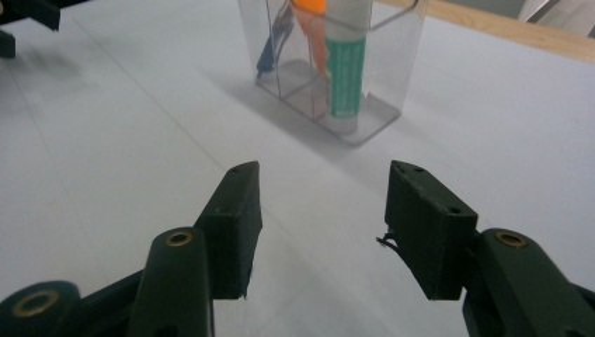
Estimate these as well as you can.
Prompt: Could you check if the box at pixel <379, 77> is closer to the camera than 0.4 m?
Response: Yes.

Prompt: i need the depth for the spot at pixel <257, 76>
[meters] Use a full sentence.
Response: The camera sees the spot at pixel <257, 76> at a depth of 0.271 m.

Prompt: If I drew a straight line from the spot at pixel <94, 34> to the box at pixel <379, 77>, how long would it be? [meters] Use a full sentence.
Response: As the crow flies, the spot at pixel <94, 34> to the box at pixel <379, 77> is 0.385 m.

Prompt: Is the distance from the camera to the spot at pixel <324, 58> smaller than the distance from the camera to the spot at pixel <145, 44>?
Response: Yes.

Prompt: Is the spot at pixel <176, 80> less than 0.2 m from the camera?
Response: No.

Prompt: Does the camera see the spot at pixel <94, 34> at a greater distance than the spot at pixel <77, 190>?
Response: Yes.

